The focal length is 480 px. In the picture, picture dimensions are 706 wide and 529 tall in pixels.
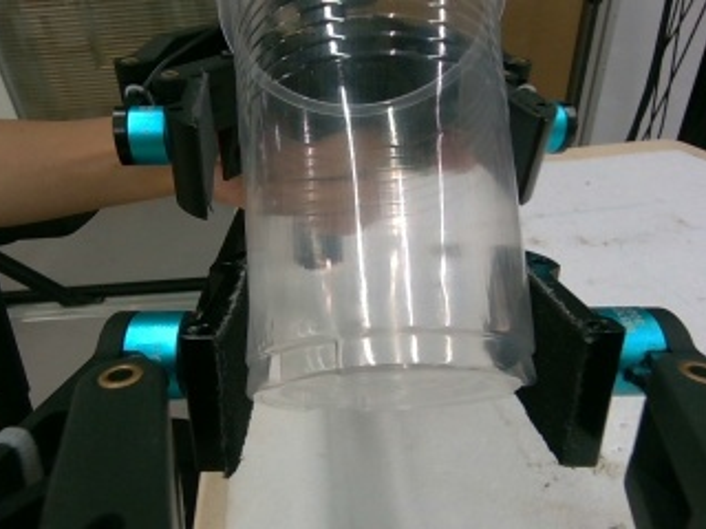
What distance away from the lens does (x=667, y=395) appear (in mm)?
67

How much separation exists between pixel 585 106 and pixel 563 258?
1690mm

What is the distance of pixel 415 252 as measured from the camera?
0.255 ft

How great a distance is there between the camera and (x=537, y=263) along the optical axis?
0.098 meters

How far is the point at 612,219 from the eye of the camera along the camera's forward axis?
43.1 cm

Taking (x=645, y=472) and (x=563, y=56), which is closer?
(x=645, y=472)

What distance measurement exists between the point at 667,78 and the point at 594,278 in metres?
1.009

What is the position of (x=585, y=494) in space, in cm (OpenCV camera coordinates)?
(10.0, 10.0, 21.1)

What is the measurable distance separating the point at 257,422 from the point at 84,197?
21.9cm

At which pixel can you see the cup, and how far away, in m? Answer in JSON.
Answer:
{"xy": [380, 221], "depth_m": 0.078}

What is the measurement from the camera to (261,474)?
223 millimetres

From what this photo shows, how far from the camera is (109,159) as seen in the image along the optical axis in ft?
1.074

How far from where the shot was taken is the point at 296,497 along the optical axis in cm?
21.4

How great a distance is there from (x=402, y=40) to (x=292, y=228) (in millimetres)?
37

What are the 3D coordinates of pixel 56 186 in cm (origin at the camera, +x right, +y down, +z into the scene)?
(-21.4, -5.6, 33.2)

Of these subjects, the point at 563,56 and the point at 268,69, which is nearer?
the point at 268,69

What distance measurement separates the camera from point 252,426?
9.75 inches

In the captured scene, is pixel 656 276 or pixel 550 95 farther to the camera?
pixel 550 95
